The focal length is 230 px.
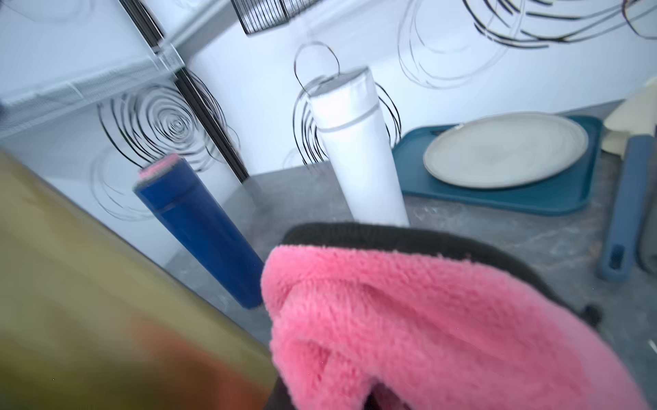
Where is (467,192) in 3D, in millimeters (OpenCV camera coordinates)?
(219, -16, 342)

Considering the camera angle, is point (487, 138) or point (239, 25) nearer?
point (487, 138)

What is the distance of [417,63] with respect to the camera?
0.48 metres

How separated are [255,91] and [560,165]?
685mm

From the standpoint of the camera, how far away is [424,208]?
365 mm

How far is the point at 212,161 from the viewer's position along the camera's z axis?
790mm

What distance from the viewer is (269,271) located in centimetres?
6.7

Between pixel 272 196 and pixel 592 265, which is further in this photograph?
pixel 272 196

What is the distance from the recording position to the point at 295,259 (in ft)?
0.21

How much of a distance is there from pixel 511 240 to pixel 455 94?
33.9 centimetres

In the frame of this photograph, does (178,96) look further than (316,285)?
Yes

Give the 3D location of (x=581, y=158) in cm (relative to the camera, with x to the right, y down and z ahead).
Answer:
(34.9, -5.8, 30.6)

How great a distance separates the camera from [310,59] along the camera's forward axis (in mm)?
565

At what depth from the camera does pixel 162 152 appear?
664 millimetres

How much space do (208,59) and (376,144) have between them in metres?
0.69

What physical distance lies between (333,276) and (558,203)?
35.5cm

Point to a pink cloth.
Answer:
(426, 319)

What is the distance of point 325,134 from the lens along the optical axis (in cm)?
21.8
